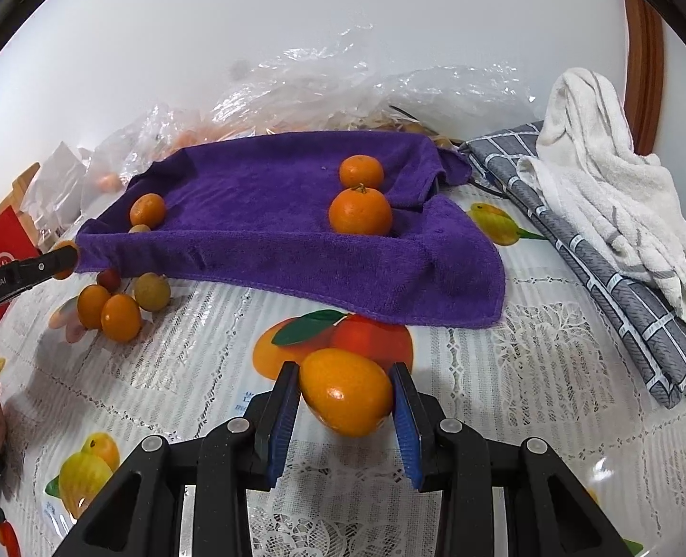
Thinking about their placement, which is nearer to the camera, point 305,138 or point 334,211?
point 334,211

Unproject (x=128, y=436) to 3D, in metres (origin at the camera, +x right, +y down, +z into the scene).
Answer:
(-0.117, 0.083, 0.109)

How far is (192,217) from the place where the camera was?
0.253 meters

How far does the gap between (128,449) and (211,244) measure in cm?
13.3

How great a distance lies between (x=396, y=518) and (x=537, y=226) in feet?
0.778

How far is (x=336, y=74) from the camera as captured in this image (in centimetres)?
31.9

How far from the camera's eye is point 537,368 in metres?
0.125

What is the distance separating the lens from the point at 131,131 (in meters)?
0.340

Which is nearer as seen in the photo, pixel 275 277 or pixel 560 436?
pixel 560 436

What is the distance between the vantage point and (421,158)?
25.2 cm

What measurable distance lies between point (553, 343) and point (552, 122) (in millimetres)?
276

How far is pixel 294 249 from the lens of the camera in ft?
0.528

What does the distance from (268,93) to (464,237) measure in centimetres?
35.3

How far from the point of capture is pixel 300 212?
9.23 inches

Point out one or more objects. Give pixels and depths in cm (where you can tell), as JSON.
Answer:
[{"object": "grey checked cloth", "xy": [624, 296]}, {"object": "oval orange kumquat", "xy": [346, 393], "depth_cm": 9.1}, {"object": "white towel", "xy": [614, 201]}]

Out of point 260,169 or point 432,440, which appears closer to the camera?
point 432,440

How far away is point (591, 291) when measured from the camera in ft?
0.498

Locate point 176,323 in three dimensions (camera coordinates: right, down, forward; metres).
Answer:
(-0.109, 0.028, 0.167)
